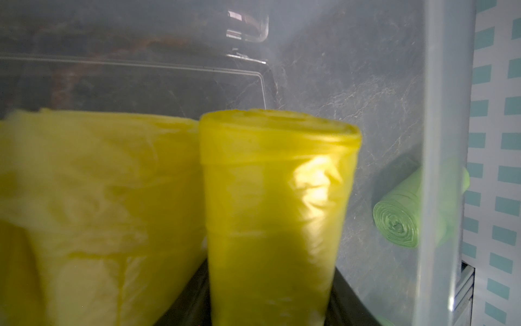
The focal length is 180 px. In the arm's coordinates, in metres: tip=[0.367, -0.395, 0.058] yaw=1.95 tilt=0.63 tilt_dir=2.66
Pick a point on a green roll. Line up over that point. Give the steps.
Green roll: at (397, 212)
Going straight down, the gripper lands at: (263, 261)
Offset right in the picture ≈ 0.163 m
Offset up in the picture ≈ -0.008 m (measured in the arm's xy plane; from this camera angle, the point appears above the landing spot)
Picture right, in the arm's axes = (cos(yaw), sin(yaw)) = (cos(1.95), sin(1.95)) = (-0.370, 0.929)
Picture up, in the arm's axes = (-sin(yaw), cos(yaw)) = (-0.929, -0.370)
Move = offset right × picture right + offset up × picture up = 0.163 × (-0.370, 0.929) + (-0.008) × (-0.929, -0.370) = (-0.053, 0.154) m
New position = tip + move = (0.367, -0.395) + (-0.053, 0.154) = (0.314, -0.241) m
Distance to move = √((-0.053)² + 0.154²) = 0.163 m
Lined up already (within 0.02 m)? 0.163 ≥ 0.02, so no
